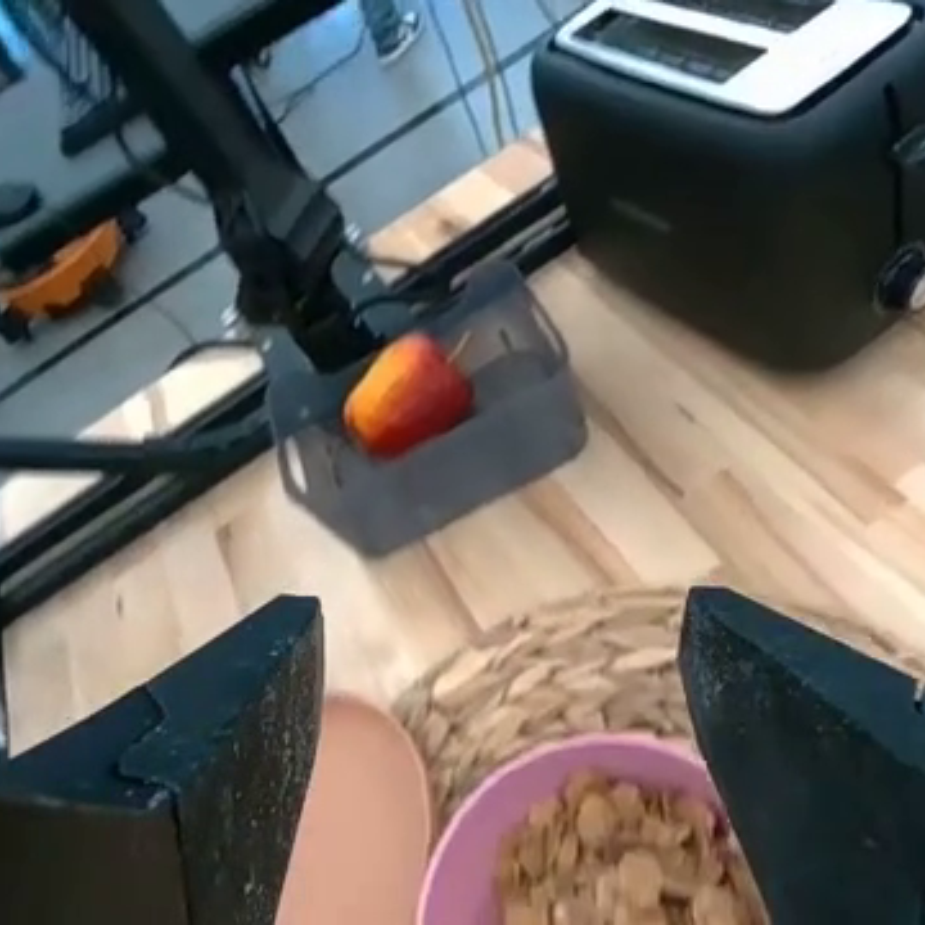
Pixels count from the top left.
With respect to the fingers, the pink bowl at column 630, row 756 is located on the right.
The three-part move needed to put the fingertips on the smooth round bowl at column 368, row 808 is 1.8 inches to the left, 10.7 inches down and 10.2 inches forward.
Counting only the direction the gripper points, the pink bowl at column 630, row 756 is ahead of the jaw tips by 7.5 inches.
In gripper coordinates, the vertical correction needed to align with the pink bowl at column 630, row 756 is 7.1 inches down.
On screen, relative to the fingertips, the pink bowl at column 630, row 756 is lower.
